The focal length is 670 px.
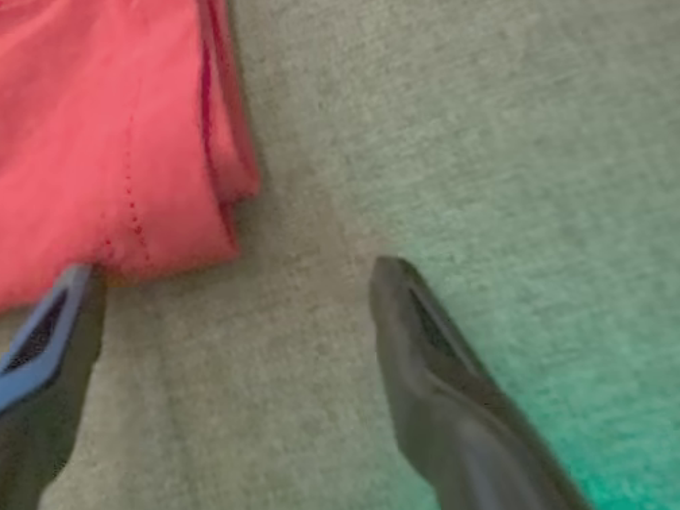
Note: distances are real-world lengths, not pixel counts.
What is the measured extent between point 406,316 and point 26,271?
66mm

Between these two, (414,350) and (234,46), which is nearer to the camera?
(414,350)

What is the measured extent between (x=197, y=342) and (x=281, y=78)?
49mm

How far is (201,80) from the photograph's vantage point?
11.0 centimetres

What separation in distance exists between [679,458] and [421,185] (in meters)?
0.049

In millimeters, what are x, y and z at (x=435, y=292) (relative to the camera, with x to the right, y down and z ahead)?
(14, 5, 102)

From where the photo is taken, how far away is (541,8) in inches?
4.40

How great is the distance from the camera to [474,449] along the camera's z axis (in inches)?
2.97

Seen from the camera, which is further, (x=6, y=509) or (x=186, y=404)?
(x=186, y=404)

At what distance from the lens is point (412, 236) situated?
105 millimetres

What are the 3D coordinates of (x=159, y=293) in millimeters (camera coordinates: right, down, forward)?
(-31, 7, 111)

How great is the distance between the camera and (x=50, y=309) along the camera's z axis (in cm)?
9.1

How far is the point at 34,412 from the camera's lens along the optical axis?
76 mm

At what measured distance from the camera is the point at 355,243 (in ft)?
0.349

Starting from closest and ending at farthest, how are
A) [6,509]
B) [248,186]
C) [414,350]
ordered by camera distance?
[6,509], [414,350], [248,186]

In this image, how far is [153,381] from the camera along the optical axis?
10.7 centimetres

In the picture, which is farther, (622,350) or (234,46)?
(234,46)

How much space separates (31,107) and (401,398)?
9.1 cm

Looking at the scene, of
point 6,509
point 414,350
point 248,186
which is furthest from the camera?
point 248,186

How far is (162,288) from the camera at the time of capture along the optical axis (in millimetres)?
111

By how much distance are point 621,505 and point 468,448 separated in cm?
2.7

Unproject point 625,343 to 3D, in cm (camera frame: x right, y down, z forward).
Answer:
(3.7, 1.1, 9.5)

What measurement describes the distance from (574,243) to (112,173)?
0.232ft
